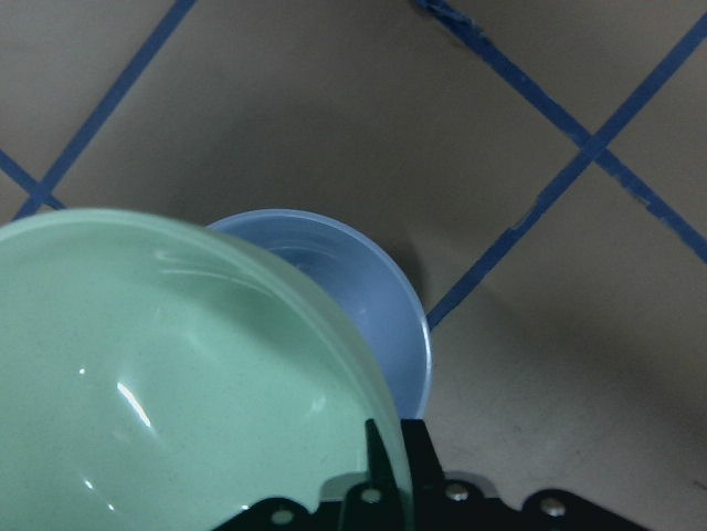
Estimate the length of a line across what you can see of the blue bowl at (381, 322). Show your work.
True size: about 11.1 cm
Edges: (266, 209), (431, 372)
Apparent size = sqrt((431 - 266)^2 + (372 - 209)^2) = 232 px
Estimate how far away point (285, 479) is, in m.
0.18
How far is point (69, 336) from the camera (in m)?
0.18
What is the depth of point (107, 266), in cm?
17.7
